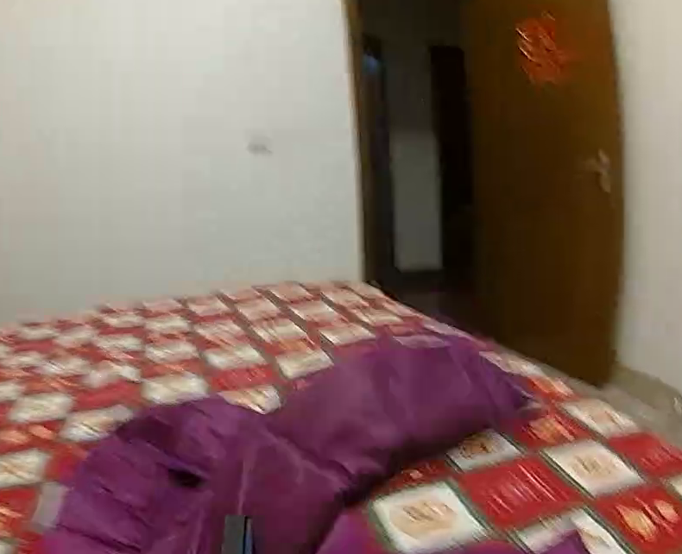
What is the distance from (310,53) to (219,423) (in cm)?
206.4

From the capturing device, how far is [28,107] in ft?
5.699

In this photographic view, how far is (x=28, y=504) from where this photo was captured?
1.330 ft

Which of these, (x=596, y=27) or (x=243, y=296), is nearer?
(x=243, y=296)

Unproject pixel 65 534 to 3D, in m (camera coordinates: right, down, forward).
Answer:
(-0.198, 0.180, 0.315)

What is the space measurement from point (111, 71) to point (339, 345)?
1623 mm

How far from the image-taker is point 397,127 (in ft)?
13.369

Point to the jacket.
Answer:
(337, 436)

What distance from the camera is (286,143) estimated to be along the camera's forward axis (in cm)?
222.8

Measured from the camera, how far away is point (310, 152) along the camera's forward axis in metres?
2.282

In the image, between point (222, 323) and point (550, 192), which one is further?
point (550, 192)

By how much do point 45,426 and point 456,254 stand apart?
3878 mm

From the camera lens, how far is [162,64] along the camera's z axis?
194.8cm

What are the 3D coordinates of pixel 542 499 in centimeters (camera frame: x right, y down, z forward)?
(18.7, 18.7, 42.6)

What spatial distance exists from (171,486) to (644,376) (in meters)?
2.179

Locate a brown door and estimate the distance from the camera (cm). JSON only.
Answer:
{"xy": [546, 141], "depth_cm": 233.3}

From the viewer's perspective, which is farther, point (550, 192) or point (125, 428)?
point (550, 192)

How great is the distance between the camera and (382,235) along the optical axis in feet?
13.274

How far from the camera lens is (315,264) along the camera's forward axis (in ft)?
7.735
